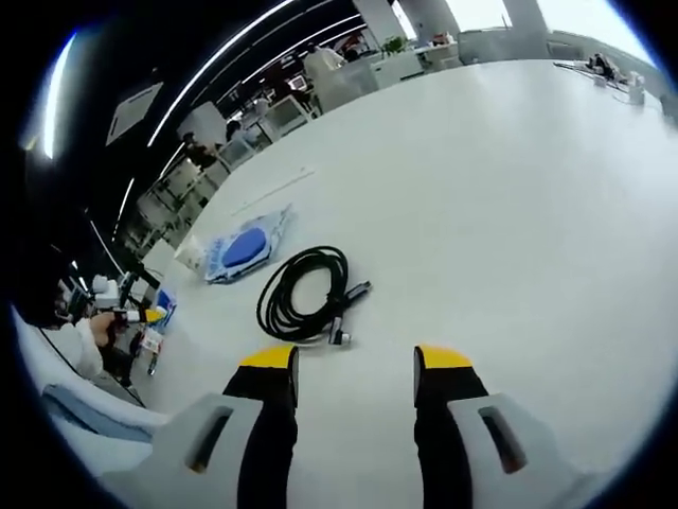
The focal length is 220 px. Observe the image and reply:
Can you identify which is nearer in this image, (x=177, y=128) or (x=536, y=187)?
(x=536, y=187)

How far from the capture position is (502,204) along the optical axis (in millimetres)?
186

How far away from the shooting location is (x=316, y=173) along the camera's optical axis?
0.44 m

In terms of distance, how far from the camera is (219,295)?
0.33 metres

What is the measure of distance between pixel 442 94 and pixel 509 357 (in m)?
0.60

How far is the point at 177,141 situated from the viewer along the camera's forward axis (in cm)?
370.7

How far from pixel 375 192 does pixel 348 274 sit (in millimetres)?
138

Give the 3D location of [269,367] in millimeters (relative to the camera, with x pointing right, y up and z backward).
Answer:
(-32, -48, -76)

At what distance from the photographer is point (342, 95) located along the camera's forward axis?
1.33 meters

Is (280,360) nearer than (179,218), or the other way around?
(280,360)

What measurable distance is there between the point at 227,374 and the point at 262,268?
162mm

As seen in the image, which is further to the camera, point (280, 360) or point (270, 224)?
point (270, 224)

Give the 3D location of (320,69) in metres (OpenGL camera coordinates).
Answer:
(-0.347, 2.067, -1.965)

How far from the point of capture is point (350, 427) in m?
0.13

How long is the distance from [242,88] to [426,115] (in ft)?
11.77

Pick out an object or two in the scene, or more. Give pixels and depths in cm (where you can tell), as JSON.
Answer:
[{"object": "cable", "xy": [307, 292]}, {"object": "wipes pack", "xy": [246, 246], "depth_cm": 35.8}]

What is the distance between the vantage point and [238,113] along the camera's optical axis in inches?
114.51

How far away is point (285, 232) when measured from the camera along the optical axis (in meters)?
0.34
